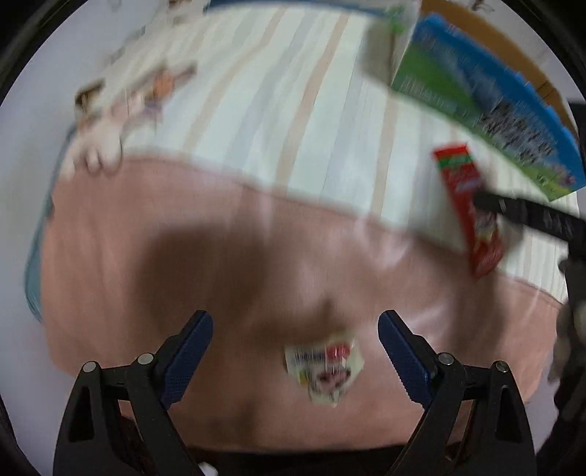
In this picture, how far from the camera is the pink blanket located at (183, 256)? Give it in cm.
15.8cm
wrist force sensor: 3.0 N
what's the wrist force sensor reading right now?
3.0 N
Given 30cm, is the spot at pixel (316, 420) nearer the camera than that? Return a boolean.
true
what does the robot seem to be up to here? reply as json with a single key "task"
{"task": "picking up small packets"}
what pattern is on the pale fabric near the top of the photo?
light stripes
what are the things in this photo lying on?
they're lying on soft, rumpled fabric that looks like bedding.
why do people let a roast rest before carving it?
resting lets the juices settle back into the meat so fewer run out when it's cut.
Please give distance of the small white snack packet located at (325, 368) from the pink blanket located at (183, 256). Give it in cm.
13.7cm
